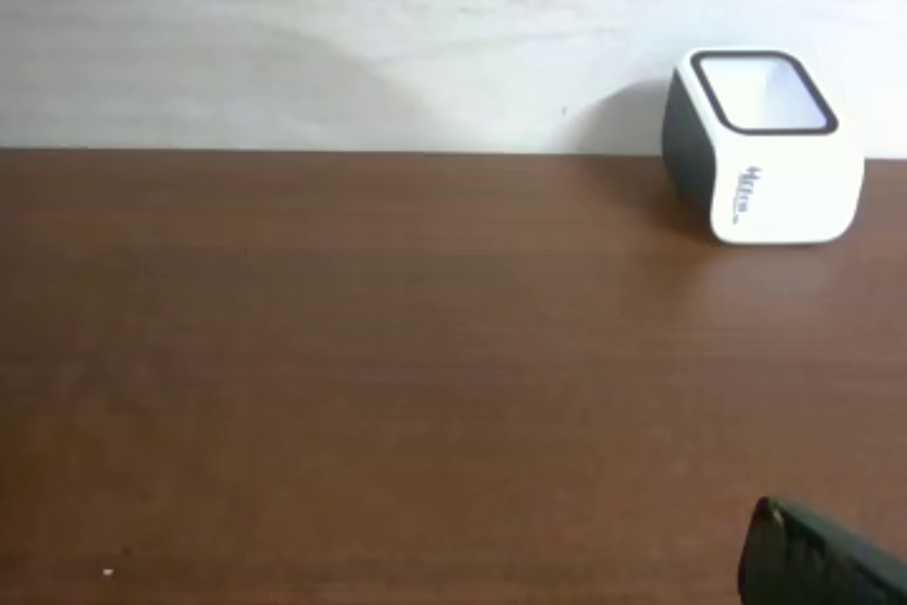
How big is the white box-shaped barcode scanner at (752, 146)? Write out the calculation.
Actual size ≈ 12.1 cm
Endpoints: (663, 146), (860, 146)
Size in the image = 860 - 663 = 197 px
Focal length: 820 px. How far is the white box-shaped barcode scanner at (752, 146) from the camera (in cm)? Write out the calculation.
Distance = focal length · actual size / size in the image = 820 · 12.1 / 197 = 50.4 cm
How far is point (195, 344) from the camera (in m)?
0.411
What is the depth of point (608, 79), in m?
0.597
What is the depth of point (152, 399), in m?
0.375
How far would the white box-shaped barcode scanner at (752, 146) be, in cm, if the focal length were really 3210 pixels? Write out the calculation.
Distance = focal length · actual size / size in the image = 3210 · 12.1 / 197 = 197.2 cm
